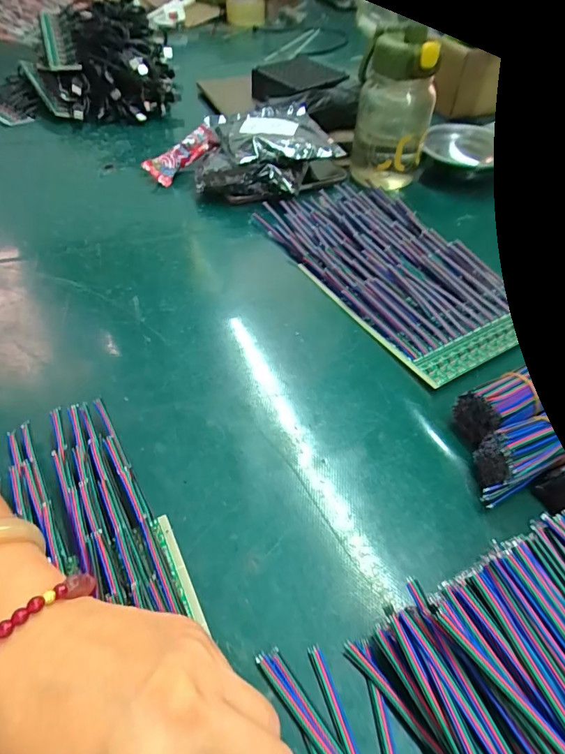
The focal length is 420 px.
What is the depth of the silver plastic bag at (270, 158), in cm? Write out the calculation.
Edges: (194, 179), (346, 154)
Real span ≈ 20.1 cm
Apparent span = √((346 - 194)² + (179 - 154)²) = 154 px
Depth = focal length × real span / apparent span = 420 × 20.1 / 154 = 54.8 cm
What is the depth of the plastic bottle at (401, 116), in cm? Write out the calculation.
Edges: (411, 23), (385, 190)
Real span ≈ 20.2 cm
Apparent span = √((411 - 385)² + (190 - 23)²) = 169 px
Depth = focal length × real span / apparent span = 420 × 20.2 / 169 = 50.2 cm
